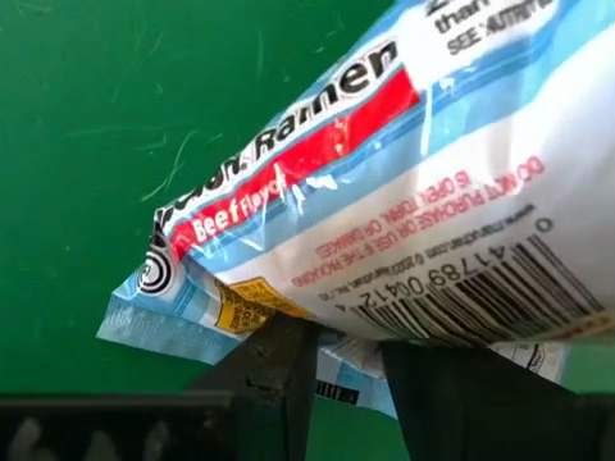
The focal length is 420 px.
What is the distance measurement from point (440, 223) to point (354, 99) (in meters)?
0.02

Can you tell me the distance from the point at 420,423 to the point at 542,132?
54mm

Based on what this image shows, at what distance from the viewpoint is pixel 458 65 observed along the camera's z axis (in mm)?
55

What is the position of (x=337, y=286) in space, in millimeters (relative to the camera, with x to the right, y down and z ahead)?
(5, 9, 70)

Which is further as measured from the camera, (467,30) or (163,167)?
(163,167)

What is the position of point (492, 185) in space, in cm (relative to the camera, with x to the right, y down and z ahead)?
(2.5, -0.6, 5.5)

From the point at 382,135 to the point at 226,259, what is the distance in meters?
0.04

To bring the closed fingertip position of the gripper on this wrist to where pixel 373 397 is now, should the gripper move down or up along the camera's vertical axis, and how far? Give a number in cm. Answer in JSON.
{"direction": "down", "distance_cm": 2.1}

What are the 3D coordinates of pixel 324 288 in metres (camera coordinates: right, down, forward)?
(0.003, 0.010, 0.072)

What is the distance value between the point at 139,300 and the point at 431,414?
66mm

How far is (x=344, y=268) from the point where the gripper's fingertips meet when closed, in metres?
0.04

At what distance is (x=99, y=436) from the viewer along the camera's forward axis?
36mm

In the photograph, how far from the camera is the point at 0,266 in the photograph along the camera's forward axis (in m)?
0.09

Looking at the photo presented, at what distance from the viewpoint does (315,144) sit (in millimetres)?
66

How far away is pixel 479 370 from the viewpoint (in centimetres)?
6.4

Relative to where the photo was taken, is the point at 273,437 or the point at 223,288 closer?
the point at 273,437

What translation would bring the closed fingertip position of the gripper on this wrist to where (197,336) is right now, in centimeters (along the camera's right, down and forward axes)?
(-3.6, 0.4, -1.3)

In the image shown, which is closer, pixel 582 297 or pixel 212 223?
pixel 582 297

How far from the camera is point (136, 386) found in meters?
0.10

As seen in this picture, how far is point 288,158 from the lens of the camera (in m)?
0.07

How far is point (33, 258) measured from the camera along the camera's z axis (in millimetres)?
91

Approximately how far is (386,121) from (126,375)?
0.08m

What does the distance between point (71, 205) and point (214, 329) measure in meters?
0.04

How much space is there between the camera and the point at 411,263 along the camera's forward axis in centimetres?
6.3

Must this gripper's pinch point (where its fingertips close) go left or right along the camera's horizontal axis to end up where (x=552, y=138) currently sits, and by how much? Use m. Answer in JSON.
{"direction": "right", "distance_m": 0.020}
